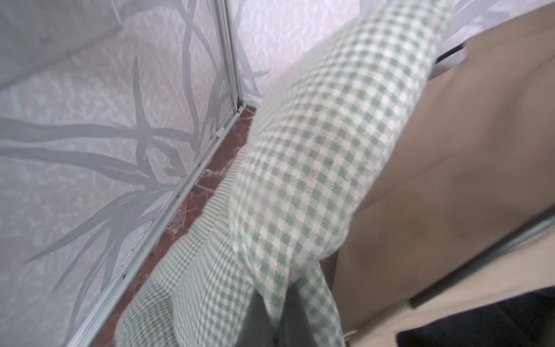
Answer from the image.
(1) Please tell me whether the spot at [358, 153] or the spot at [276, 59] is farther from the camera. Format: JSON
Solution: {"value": "spot at [276, 59]"}
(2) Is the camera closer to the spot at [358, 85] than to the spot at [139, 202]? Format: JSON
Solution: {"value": true}
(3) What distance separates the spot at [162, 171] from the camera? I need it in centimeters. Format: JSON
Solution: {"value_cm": 42.7}
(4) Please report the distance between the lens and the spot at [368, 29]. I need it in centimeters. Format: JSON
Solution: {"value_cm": 8.2}
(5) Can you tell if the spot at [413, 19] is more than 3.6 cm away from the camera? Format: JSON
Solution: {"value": true}
